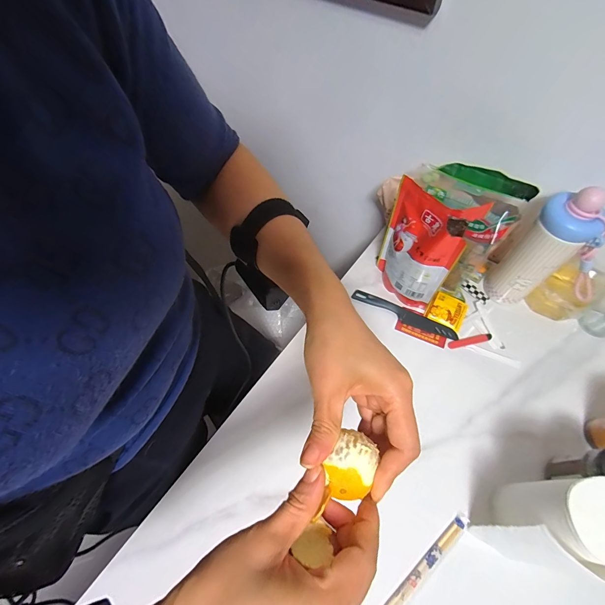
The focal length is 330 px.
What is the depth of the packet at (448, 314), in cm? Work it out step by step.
Endpoints: (429, 303), (463, 321)
Real span ≈ 7.1 cm
Apparent span = sqrt((463 - 429)^2 + (321 - 303)^2) = 38 px
Depth = focal length * real span / apparent span = 330 * 7.1 / 38 = 61.7 cm
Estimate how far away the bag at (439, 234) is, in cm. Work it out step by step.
Endpoints: (441, 203), (407, 307)
Real span ≈ 18.2 cm
Apparent span = sqrt((441 - 407)^2 + (307 - 203)^2) = 109 px
Depth = focal length * real span / apparent span = 330 * 18.2 / 109 = 55.1 cm
